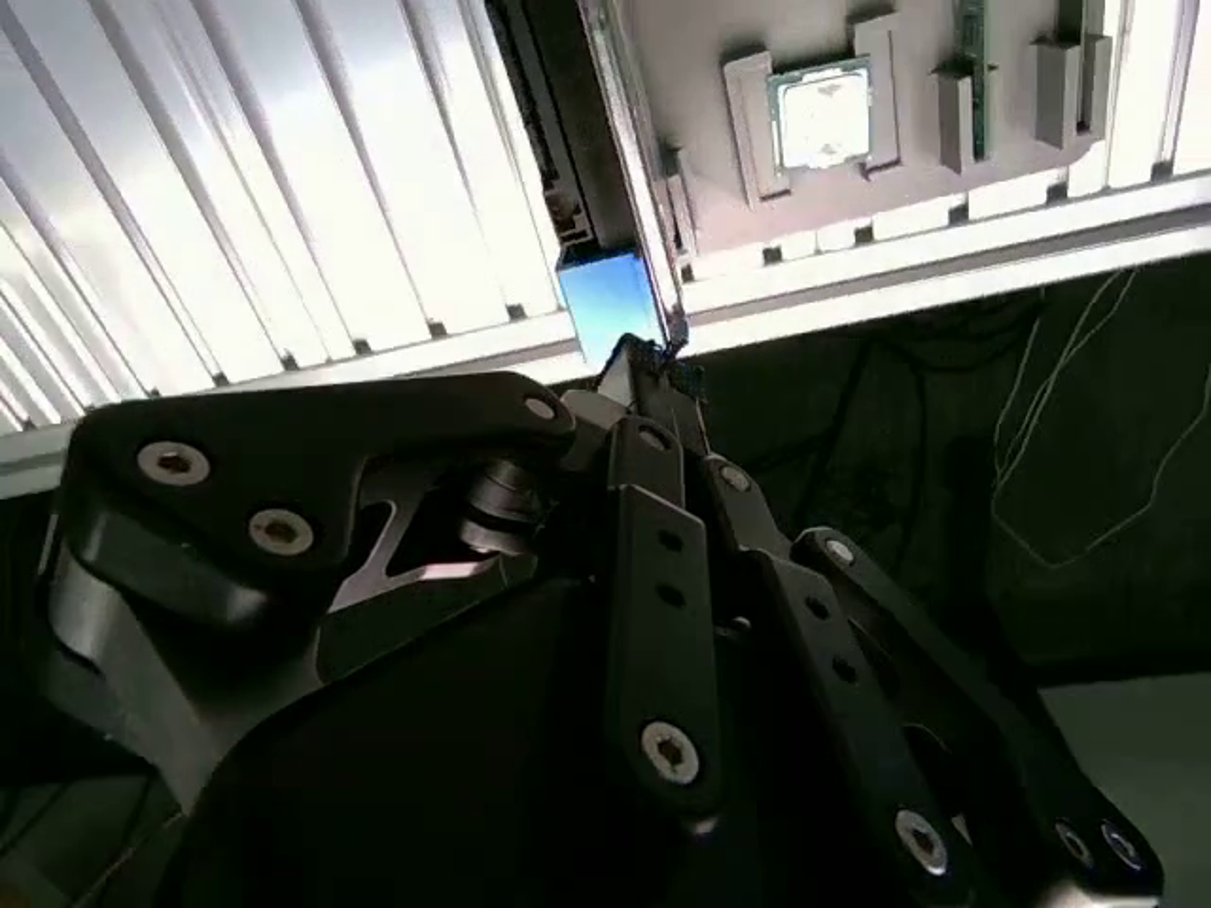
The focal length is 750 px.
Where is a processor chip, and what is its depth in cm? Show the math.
Pixel: (822, 103)
Opposite edges: (817, 66), (828, 168)
Size in the image = sqrt((828 - 817)^2 + (168 - 66)^2) = 103 px
Physical size ≈ 3.6 cm
Depth = focal length * physical size / size in the image = 750 * 3.6 / 103 = 26.2 cm
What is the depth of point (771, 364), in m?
1.247
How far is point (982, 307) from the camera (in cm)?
119.1
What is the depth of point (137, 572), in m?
0.069
